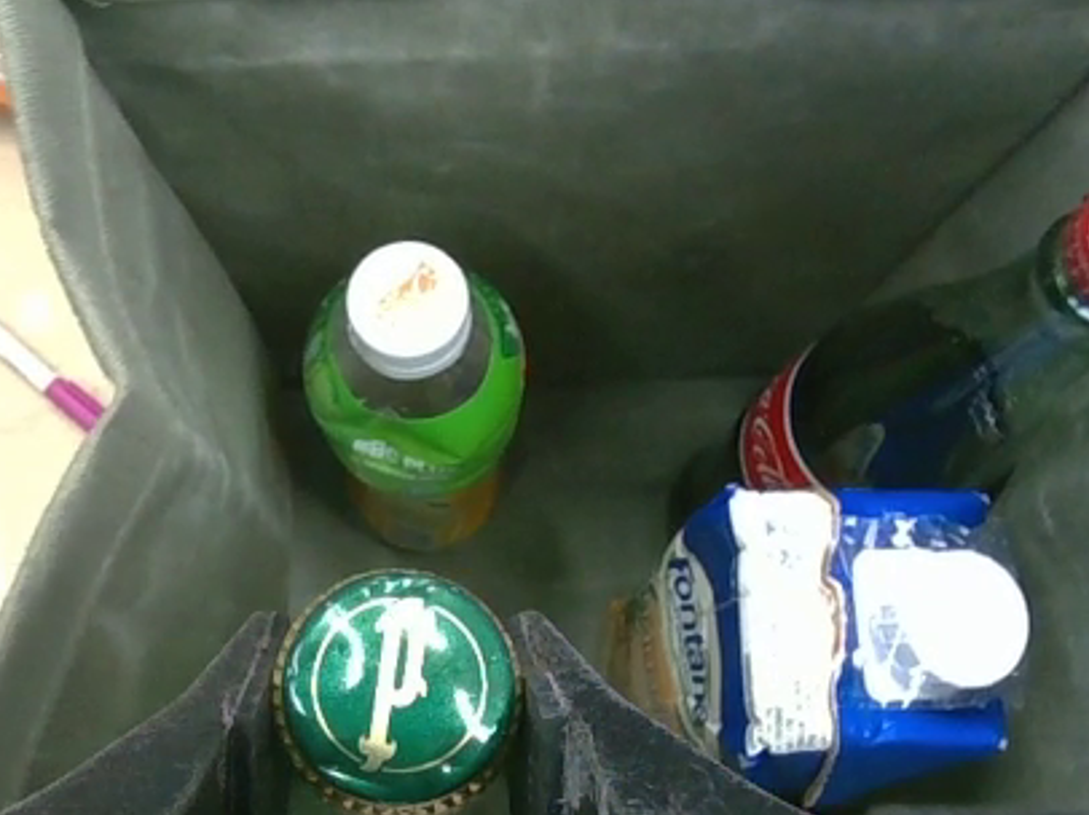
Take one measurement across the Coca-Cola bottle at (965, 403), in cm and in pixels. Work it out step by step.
Actual size ≈ 5.6 cm
Edges: (911, 296), (1004, 481)
Apparent size = √((1004 − 911)² + (481 − 296)²) = 207 px
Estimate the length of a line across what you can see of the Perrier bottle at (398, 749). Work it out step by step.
Actual size ≈ 2.3 cm
Edges: (288, 749), (505, 749)
Apparent size = 505 − 288 = 217 px
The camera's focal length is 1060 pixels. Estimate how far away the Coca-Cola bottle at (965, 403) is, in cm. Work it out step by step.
Distance = focal length × actual size / apparent size = 1060 × 5.6 / 207 = 28.7 cm
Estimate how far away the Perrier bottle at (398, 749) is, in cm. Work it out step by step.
Distance = focal length × actual size / apparent size = 1060 × 2.3 / 217 = 11.2 cm
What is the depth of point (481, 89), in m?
0.243
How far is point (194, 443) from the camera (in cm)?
23.2
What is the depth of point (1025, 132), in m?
0.259
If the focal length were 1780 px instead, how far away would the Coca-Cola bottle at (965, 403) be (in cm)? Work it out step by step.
Distance = focal length × actual size / apparent size = 1780 × 5.6 / 207 = 48.2 cm
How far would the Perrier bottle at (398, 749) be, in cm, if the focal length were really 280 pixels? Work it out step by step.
Distance = focal length × actual size / apparent size = 280 × 2.3 / 217 = 3.0 cm
